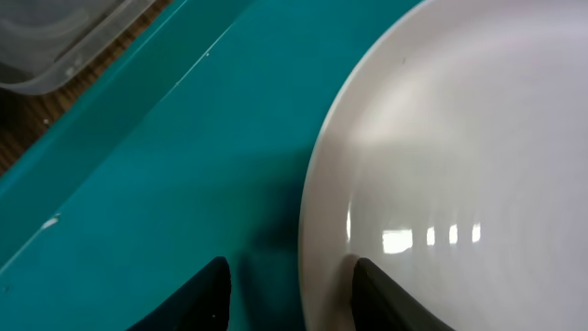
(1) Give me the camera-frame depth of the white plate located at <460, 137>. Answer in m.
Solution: approximately 0.107 m
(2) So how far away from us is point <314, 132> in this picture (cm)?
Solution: approximately 11.6 cm
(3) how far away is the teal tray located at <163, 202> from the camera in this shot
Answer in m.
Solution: approximately 0.116 m
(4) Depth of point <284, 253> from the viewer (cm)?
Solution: approximately 10.8 cm
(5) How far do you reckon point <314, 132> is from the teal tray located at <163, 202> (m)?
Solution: approximately 0.064 m
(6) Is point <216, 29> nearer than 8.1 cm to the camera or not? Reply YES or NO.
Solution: NO
